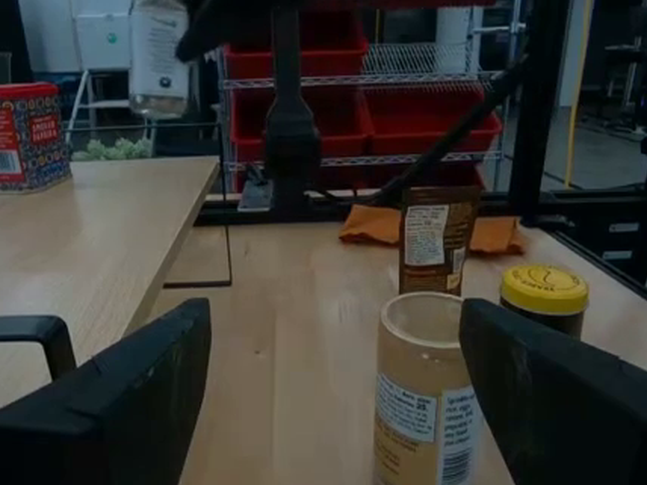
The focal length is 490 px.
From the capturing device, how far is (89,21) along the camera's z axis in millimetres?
4409

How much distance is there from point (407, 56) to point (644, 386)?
94.16 inches

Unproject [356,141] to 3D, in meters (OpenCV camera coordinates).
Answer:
(0.132, -0.419, 2.034)

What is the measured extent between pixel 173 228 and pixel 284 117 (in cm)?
43.7

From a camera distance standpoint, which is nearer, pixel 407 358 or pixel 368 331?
pixel 407 358

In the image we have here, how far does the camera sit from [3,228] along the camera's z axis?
29.5cm

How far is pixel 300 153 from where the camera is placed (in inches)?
28.03

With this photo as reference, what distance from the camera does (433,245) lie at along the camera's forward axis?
0.479m

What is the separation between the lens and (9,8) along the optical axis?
11.405ft

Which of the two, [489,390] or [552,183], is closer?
[489,390]

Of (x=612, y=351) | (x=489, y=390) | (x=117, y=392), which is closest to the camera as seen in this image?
(x=117, y=392)

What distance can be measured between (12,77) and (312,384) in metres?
3.987

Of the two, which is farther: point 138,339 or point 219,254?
point 219,254

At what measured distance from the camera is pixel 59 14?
435.4 cm

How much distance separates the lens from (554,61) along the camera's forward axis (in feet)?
2.292

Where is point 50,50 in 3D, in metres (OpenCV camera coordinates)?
(-2.591, -1.826, 4.447)

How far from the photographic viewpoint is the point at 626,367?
7.5cm

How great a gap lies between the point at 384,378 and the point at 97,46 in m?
5.135

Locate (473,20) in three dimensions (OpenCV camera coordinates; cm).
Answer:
(76.1, -112.8, 250.8)

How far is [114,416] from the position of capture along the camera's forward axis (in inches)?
2.35

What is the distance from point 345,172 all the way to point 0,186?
1779 mm

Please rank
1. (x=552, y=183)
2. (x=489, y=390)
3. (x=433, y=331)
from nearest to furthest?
(x=489, y=390) < (x=433, y=331) < (x=552, y=183)

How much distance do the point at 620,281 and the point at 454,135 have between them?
315 mm
